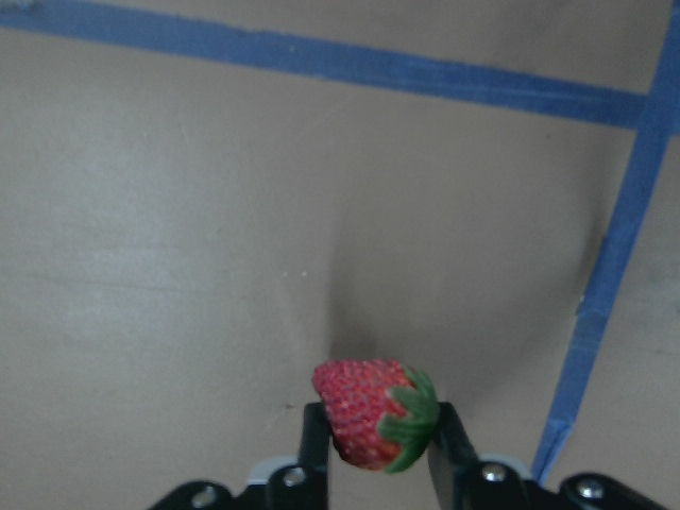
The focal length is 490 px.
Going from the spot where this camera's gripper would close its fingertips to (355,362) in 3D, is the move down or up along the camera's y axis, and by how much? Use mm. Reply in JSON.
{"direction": "up", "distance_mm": 27}

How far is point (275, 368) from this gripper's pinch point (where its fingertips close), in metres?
0.040

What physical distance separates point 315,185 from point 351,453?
77 millimetres

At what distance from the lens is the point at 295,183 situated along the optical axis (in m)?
0.149

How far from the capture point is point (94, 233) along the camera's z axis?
152 mm

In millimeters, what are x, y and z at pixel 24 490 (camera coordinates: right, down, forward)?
(-114, 84, 176)

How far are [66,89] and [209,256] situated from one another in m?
0.062

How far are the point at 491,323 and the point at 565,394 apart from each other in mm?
39

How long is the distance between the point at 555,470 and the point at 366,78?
0.151 metres

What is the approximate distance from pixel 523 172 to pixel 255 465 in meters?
0.134

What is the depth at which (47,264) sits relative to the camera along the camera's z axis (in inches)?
6.07

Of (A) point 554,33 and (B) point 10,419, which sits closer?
(A) point 554,33

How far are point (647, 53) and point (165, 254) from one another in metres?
0.155

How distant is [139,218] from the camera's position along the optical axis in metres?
0.151

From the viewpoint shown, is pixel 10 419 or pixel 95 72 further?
pixel 10 419

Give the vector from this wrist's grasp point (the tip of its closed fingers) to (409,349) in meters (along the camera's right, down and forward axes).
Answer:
(0.010, -0.027, 0.004)

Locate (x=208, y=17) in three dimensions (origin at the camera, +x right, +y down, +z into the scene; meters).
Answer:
(-0.037, -0.067, 0.137)

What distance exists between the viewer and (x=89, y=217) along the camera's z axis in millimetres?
151

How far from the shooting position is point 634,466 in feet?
0.585

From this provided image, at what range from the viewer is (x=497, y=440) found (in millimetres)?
174

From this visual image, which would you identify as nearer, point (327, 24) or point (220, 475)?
point (327, 24)

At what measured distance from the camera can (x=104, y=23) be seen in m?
0.137

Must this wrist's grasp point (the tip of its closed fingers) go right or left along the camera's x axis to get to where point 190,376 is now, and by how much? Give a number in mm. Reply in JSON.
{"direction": "left", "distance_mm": 63}

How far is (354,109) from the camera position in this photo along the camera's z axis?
144 millimetres

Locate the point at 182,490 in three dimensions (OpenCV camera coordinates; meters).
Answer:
(-0.034, 0.050, 0.106)
